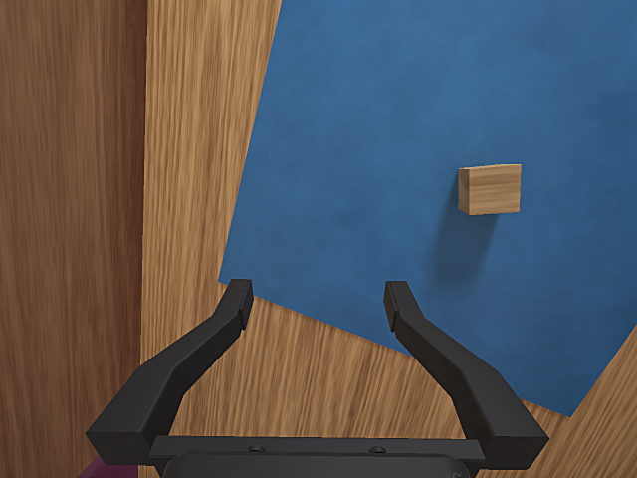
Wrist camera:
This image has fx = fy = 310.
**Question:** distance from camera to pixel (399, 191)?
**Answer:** 10.8 inches from the camera.

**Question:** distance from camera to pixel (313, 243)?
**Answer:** 11.9 inches from the camera.

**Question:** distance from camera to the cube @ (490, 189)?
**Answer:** 9.0 inches from the camera.

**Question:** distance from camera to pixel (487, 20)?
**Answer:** 9.2 inches from the camera.

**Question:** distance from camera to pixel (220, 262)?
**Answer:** 13.0 inches from the camera.

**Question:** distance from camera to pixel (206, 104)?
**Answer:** 11.5 inches from the camera.

